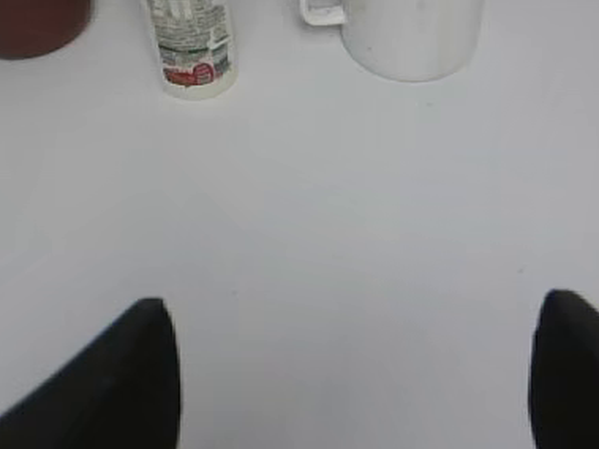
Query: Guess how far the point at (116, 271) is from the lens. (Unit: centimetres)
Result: 40.3cm
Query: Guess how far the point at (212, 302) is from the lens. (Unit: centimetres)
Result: 39.0cm
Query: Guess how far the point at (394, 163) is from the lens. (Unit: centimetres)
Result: 43.3cm
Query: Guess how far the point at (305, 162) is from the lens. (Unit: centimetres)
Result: 43.7cm
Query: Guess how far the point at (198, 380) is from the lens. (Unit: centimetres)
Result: 36.8cm
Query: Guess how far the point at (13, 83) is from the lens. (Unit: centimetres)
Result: 48.3cm
